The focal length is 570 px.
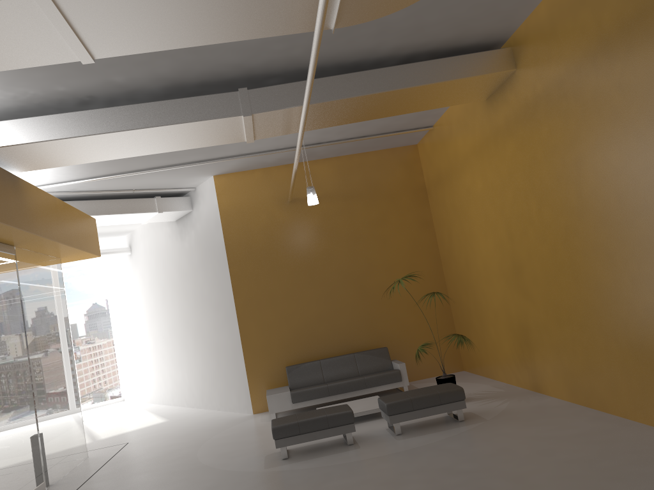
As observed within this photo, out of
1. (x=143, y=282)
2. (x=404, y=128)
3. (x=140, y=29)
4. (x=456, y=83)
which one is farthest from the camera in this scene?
(x=143, y=282)

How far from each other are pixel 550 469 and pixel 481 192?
4.62m

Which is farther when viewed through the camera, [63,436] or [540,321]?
[63,436]

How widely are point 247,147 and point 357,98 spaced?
10.3 ft

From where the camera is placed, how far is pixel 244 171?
10819 mm

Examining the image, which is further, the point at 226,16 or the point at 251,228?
the point at 251,228

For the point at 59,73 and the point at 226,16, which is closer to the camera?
the point at 226,16

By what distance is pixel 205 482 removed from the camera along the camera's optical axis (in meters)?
6.44

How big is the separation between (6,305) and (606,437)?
7.09m

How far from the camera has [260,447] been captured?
25.0 ft

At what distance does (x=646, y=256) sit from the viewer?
5.14 meters

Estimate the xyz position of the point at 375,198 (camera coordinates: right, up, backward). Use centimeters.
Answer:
(95, 90, -1102)

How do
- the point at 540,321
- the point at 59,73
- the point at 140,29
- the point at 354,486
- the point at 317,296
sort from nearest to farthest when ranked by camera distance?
the point at 140,29 < the point at 354,486 < the point at 59,73 < the point at 540,321 < the point at 317,296

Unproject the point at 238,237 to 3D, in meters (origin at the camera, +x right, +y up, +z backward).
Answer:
(-1.66, 0.14, -10.66)

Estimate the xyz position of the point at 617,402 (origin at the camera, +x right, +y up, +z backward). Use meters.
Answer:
(3.07, -1.67, -5.97)

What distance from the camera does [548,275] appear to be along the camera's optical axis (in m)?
6.97

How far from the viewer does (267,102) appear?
6.51 m

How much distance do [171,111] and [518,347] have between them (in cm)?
571

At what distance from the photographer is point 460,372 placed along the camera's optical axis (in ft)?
34.9

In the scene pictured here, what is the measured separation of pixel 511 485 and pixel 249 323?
6560 mm

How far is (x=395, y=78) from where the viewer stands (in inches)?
264

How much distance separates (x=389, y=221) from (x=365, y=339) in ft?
7.58

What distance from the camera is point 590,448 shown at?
17.0 feet
